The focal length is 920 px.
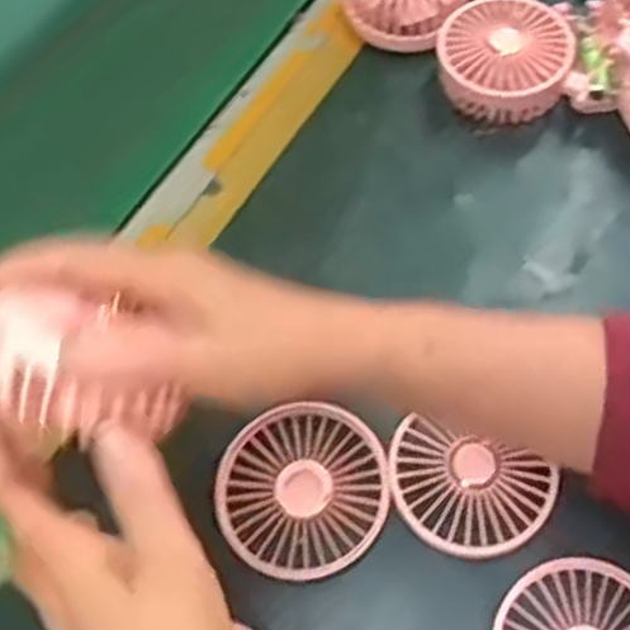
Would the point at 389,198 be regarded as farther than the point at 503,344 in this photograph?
Yes

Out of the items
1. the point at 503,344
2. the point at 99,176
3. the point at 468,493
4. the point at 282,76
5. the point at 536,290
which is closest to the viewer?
the point at 503,344

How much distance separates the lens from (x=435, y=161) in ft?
1.924

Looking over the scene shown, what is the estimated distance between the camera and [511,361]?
1.340ft

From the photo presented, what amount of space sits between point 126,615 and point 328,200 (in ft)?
0.987

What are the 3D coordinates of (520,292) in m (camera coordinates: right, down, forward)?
(0.123, -0.014, 0.547)

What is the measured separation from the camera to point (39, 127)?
0.679 m

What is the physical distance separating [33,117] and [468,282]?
34.4 cm

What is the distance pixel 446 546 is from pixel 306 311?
0.162 metres

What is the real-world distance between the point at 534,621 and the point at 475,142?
29.3 centimetres

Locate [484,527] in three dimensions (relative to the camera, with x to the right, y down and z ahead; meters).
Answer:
(0.088, 0.107, 0.484)

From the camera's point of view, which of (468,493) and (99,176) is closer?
(468,493)

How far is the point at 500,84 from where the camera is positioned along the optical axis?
573mm

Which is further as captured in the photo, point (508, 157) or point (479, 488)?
point (508, 157)

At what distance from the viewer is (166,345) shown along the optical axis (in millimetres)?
374

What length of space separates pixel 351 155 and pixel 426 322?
0.220 m

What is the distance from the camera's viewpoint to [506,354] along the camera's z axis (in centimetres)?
40.9

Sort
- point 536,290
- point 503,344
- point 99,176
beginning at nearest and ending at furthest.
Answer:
point 503,344, point 536,290, point 99,176

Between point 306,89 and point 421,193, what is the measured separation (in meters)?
0.111

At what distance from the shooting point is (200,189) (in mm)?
586

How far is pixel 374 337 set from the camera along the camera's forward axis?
0.395 metres

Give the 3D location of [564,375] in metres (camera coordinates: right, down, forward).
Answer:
(0.112, 0.027, 0.413)

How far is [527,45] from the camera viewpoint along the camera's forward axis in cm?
57.0
